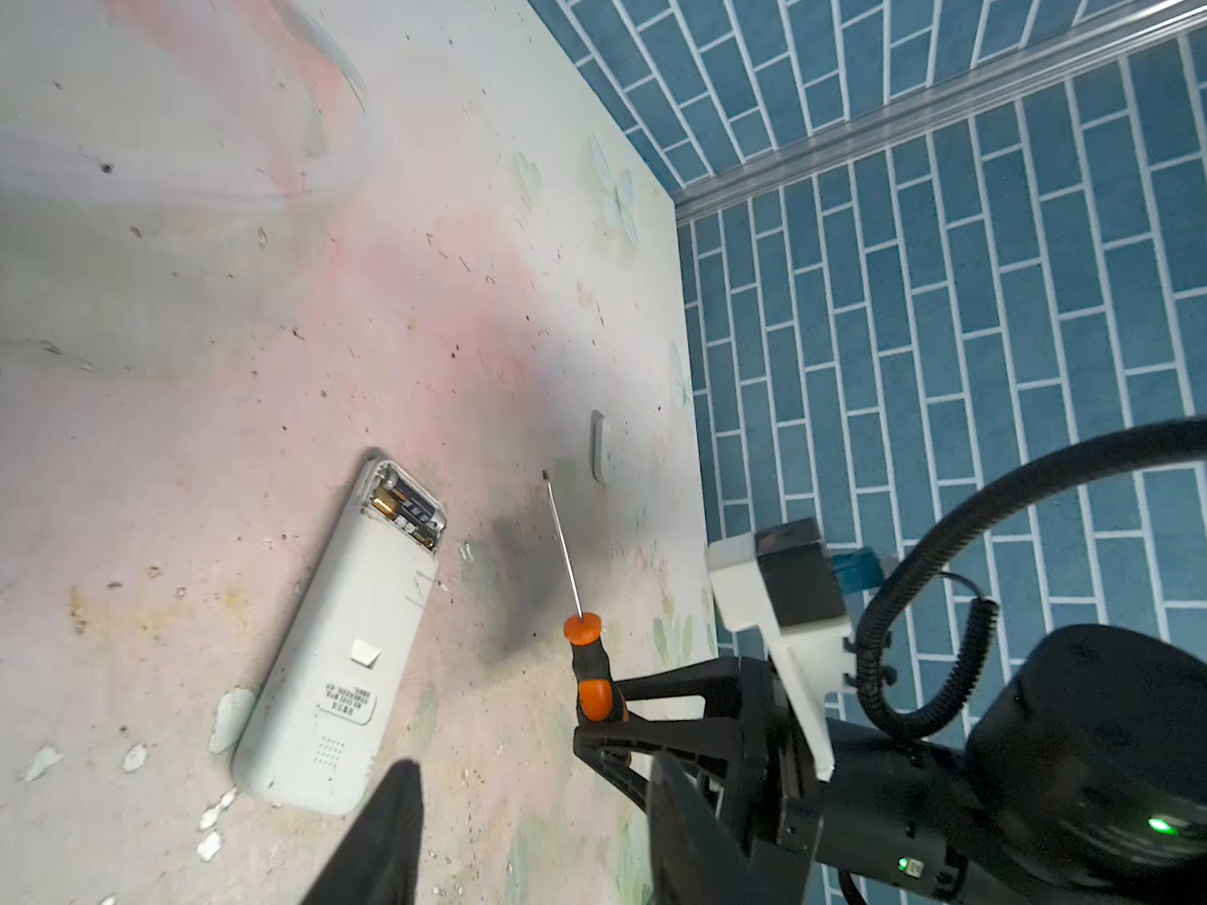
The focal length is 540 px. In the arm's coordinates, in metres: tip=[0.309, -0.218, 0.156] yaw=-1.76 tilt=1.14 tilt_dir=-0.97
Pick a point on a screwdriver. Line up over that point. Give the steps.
Screwdriver: at (601, 699)
Going straight down, the gripper lands at: (137, 709)
Gap right in the picture ≈ 0.159 m
Gap up in the picture ≈ -0.011 m
Picture right, in the arm's axes = (cos(yaw), sin(yaw)) = (cos(-1.76), sin(-1.76)) = (-0.188, -0.982)
Picture up, in the arm's axes = (-sin(yaw), cos(yaw)) = (0.982, -0.188)
Move = gap right × picture right + gap up × picture up = 0.159 × (-0.188, -0.982) + (-0.011) × (0.982, -0.188) = (-0.041, -0.154) m
Goal = tip + move = (0.309, -0.218) + (-0.041, -0.154) = (0.268, -0.372) m
Distance to move = √((-0.041)² + (-0.154)²) = 0.159 m
Already lined up (within 0.02 m)? 0.159 ≥ 0.02, so no
